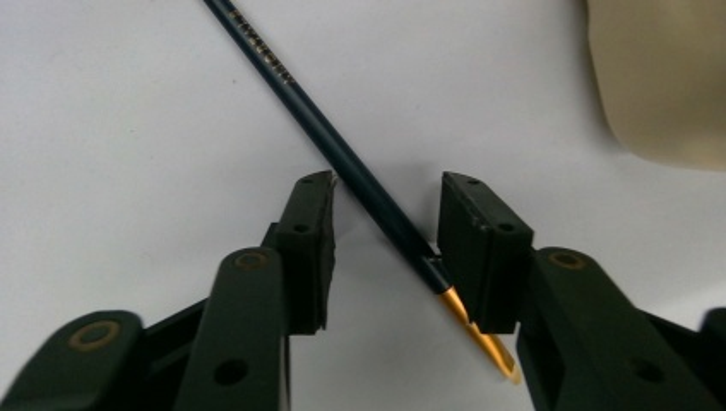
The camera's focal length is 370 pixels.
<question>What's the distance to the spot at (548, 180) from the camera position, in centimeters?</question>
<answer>11.3 cm</answer>
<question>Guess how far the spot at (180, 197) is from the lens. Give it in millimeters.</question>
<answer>105 mm</answer>
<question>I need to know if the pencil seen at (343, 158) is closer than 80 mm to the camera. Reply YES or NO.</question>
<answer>NO</answer>
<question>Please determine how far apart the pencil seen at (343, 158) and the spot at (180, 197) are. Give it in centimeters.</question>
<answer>4.7 cm</answer>
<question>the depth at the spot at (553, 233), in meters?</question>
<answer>0.116 m</answer>
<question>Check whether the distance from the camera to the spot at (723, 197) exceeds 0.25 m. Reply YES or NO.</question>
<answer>NO</answer>
